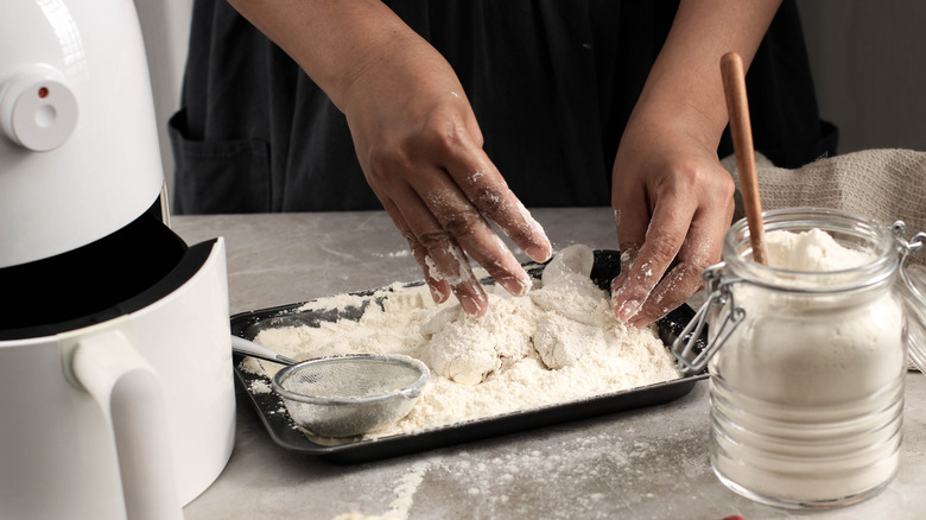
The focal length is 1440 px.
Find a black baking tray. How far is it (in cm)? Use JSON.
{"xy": [456, 431], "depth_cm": 97.4}
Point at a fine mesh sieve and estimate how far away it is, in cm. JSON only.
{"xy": [346, 388], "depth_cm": 100.1}
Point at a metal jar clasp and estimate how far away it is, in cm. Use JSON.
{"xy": [701, 322], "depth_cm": 92.8}
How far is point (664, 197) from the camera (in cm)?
108.4
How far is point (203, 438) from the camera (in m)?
0.946
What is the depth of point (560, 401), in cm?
99.1
